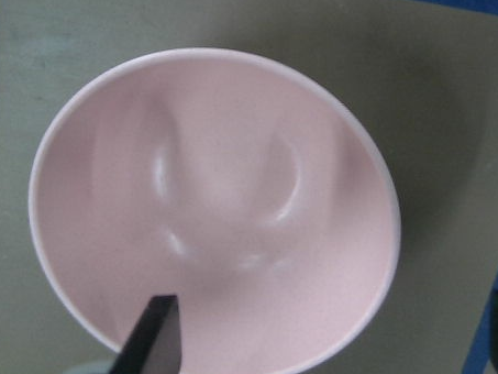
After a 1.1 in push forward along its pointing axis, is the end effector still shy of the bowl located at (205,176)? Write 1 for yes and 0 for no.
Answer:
1
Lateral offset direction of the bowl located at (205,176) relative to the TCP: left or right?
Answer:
Left.
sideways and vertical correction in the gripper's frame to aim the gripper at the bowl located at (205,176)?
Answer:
Left by 2.0 in, up by 1.1 in.
